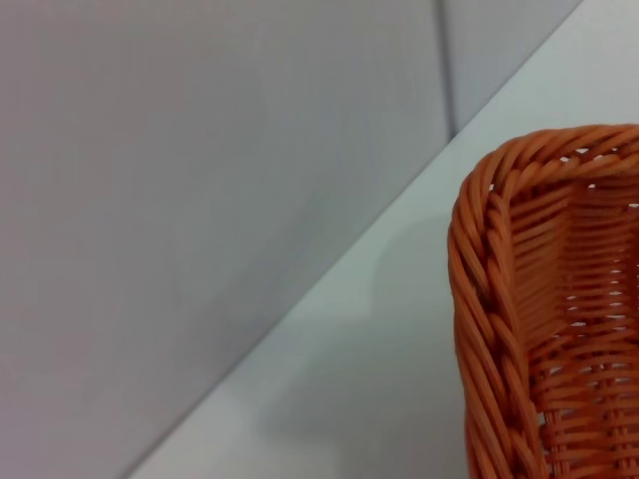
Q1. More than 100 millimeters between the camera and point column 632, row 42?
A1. yes

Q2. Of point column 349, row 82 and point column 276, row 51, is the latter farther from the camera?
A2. no

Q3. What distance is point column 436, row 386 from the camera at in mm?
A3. 291 millimeters

